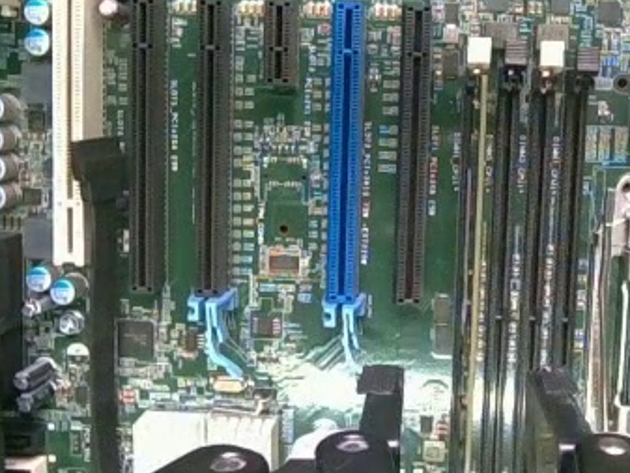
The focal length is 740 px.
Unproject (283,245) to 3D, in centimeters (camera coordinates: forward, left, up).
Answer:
(23.9, 0.9, -0.3)

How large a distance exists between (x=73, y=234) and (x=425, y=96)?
4.52 inches

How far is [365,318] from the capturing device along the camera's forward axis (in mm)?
239

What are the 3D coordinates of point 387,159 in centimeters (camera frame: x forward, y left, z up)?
(22.9, -2.3, 2.4)

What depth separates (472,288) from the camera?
22.9cm

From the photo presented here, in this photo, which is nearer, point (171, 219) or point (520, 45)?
point (520, 45)

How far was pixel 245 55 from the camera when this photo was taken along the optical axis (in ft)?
0.755

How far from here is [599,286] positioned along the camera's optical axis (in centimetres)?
22.4

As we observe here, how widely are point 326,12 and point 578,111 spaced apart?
0.274 ft

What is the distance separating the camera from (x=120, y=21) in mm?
230

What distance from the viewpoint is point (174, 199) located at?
243 millimetres

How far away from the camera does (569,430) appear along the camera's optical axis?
0.383 feet

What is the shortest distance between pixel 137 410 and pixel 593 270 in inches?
6.11

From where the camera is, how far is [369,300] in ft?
0.781

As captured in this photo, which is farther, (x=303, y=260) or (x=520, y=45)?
(x=303, y=260)

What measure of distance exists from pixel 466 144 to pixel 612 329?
0.075 m
